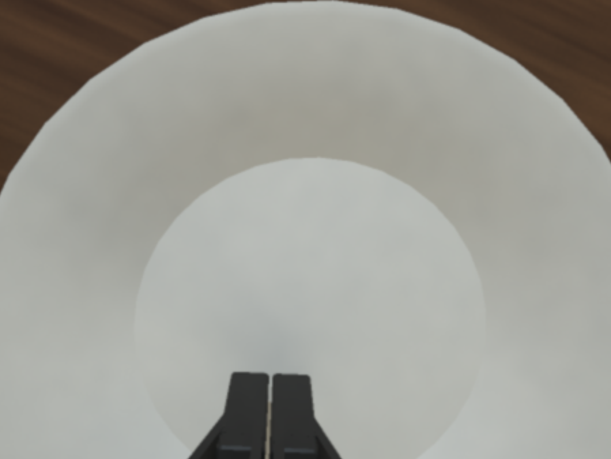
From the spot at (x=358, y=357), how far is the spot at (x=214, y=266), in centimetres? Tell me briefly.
Approximately 4.5 centimeters.

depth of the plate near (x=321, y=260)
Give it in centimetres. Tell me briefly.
Around 16.3 centimeters.

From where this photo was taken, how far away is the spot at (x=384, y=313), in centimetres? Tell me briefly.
16.7 centimeters or so.

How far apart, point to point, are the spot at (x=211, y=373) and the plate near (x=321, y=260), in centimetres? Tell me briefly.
Just about 4.2 centimeters.

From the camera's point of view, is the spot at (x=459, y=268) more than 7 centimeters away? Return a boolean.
true

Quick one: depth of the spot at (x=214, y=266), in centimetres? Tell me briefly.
Estimated at 16.2 centimeters.

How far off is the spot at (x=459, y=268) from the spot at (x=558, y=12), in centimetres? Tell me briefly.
Approximately 6.9 centimeters.

